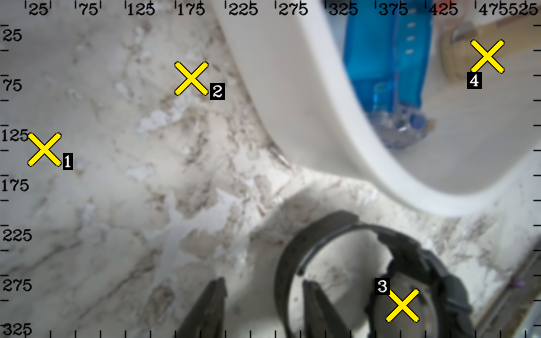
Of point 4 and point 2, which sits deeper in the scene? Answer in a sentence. My answer is point 4.
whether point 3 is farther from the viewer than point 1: Yes.
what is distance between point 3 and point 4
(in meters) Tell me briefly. Estimated: 0.147 m.
